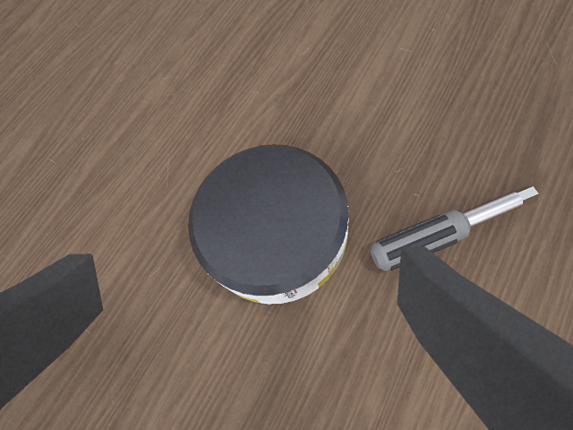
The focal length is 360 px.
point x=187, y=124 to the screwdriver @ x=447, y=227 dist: 18 centimetres
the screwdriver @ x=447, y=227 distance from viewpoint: 19 centimetres
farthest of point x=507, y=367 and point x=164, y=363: point x=164, y=363
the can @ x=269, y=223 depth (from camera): 18 centimetres
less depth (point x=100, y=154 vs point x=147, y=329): point x=147, y=329
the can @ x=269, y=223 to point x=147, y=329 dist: 10 centimetres
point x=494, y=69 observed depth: 24 centimetres
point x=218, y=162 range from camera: 24 centimetres
